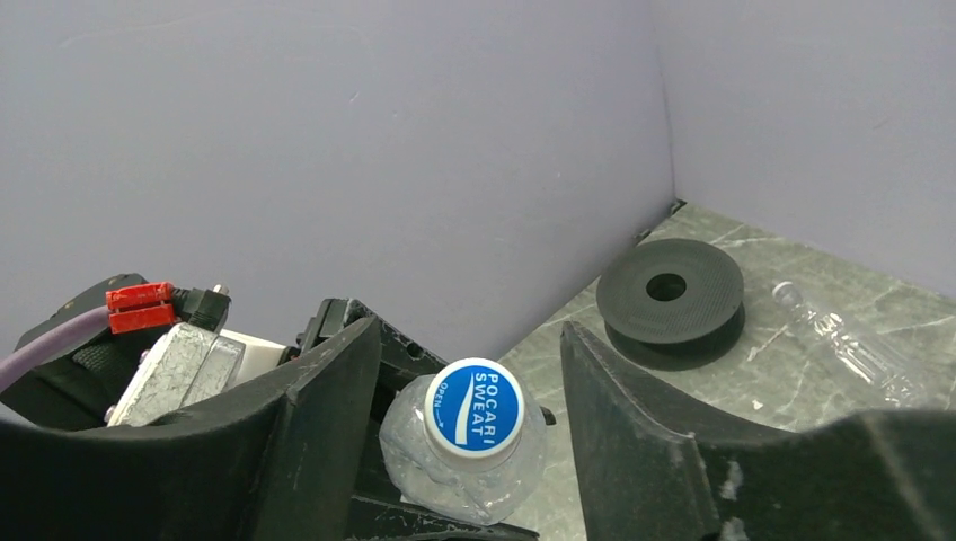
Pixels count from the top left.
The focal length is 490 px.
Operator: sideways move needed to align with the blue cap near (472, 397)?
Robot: 0.2 centimetres to the right.
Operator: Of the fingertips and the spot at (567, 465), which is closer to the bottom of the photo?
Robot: The spot at (567, 465).
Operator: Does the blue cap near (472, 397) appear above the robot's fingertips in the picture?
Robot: No.
